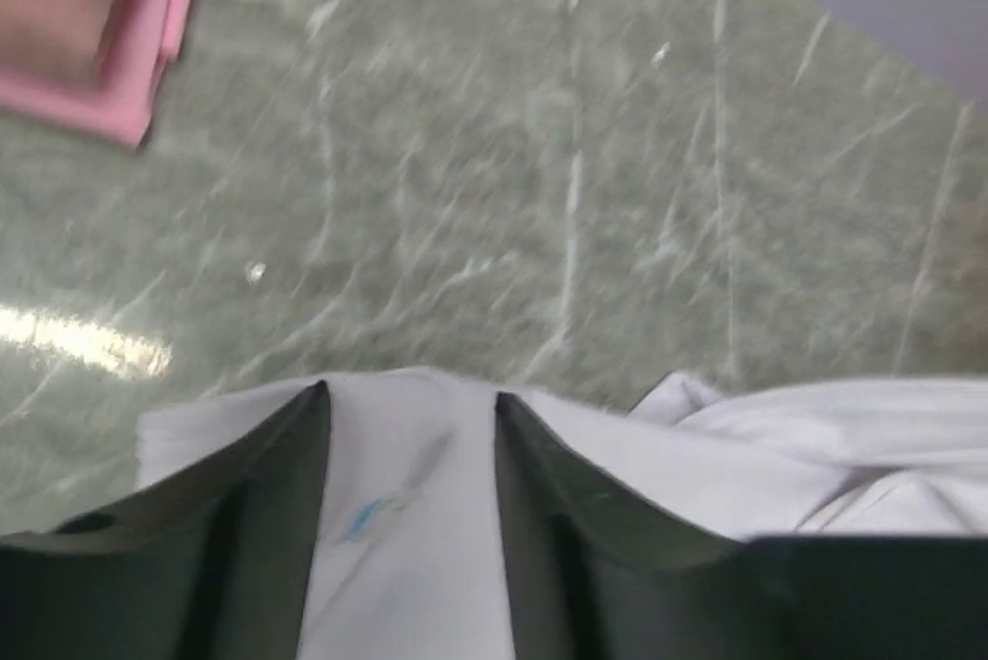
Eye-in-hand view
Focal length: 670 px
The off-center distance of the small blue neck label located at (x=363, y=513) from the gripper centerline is 0.9 inches left.
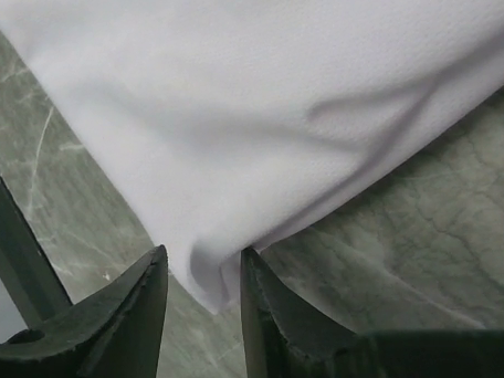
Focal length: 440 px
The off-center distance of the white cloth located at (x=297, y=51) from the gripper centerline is 1.0 inches right.
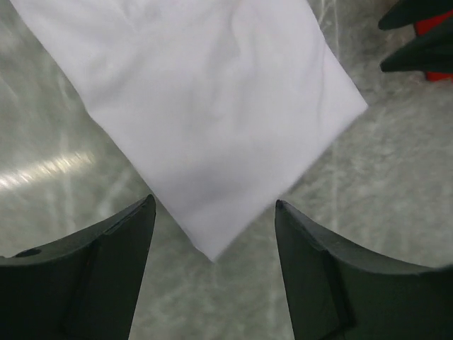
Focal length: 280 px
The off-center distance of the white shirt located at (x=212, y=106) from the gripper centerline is 0.3 inches left.
